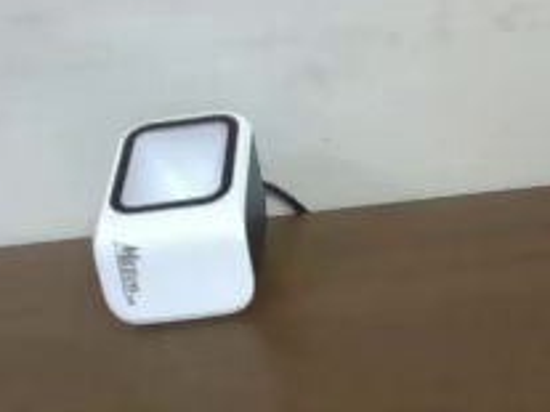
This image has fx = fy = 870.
Question: Distance from point x=91, y=35 to point x=447, y=206, in cm? Answer in JSON.
Answer: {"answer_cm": 27.0}

Question: If I'm looking through this camera, how far away is point x=468, y=38, in cm? Answer in JSON.
Answer: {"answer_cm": 58.2}

Question: how far point x=261, y=78 from point x=468, y=38
In cm, please. Answer in JSON.
Answer: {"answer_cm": 14.5}

Question: Give an estimate of the distance between point x=41, y=389 and point x=211, y=400. In cm, please. Answer in JSON.
Answer: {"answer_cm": 10.4}

Question: Point x=211, y=400 further away than point x=261, y=78? Answer in JSON.
Answer: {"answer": false}

Question: Point x=447, y=206 farther than point x=447, y=360 by, in cm? Answer in JSON.
Answer: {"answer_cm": 17.4}

Question: What's the distance from my viewpoint to point x=91, y=35, in cm? Answer in JSON.
Answer: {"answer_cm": 62.6}

Question: Range to point x=41, y=389, in cm? Answer in JSON.
Answer: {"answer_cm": 49.1}

